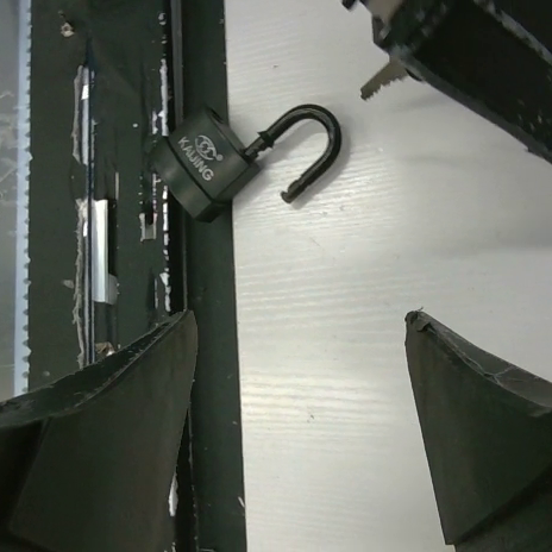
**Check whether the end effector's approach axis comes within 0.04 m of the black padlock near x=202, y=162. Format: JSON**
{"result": false}

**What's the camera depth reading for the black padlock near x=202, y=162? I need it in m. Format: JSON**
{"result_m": 0.270}

